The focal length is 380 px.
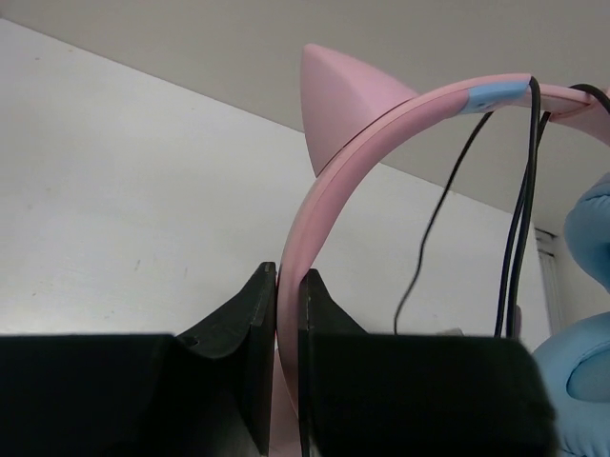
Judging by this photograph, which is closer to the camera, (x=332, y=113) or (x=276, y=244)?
(x=332, y=113)

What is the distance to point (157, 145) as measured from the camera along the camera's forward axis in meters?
0.587

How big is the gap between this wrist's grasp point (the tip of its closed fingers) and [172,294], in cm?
41.0

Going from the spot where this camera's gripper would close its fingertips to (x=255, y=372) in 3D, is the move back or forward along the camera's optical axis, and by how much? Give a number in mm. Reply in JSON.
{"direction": "back", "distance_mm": 60}

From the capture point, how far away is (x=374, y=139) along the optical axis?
0.126 meters

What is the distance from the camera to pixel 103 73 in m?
0.595

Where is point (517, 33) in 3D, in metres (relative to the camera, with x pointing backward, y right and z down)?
(-0.476, 0.273, -0.255)

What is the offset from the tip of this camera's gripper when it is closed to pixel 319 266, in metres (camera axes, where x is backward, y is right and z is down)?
(-0.469, 0.030, 0.040)

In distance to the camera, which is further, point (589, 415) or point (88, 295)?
point (88, 295)

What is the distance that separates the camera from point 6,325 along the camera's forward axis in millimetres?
431

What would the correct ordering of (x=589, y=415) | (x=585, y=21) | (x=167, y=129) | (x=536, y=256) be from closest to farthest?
(x=589, y=415) → (x=585, y=21) → (x=167, y=129) → (x=536, y=256)

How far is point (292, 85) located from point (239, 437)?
1.984 feet

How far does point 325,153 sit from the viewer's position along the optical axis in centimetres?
13.9

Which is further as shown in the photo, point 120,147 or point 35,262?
point 120,147

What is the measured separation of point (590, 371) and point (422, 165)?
2.142 ft

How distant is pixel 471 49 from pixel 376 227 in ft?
1.047

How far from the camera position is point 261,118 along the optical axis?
0.685 metres

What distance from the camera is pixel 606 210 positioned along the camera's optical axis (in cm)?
14.8

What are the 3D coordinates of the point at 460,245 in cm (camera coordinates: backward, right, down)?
(-76.2, 31.8, 2.7)

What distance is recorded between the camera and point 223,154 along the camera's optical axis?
0.626 meters

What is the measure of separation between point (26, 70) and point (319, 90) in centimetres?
61.2

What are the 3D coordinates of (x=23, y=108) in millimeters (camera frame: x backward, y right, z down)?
(-528, -402, -177)

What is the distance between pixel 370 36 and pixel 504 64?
192mm

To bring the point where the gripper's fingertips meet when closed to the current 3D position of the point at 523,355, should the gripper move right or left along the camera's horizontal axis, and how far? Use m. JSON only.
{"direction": "right", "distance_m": 0.026}

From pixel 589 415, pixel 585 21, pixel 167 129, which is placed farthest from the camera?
pixel 167 129

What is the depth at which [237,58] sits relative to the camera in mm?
575
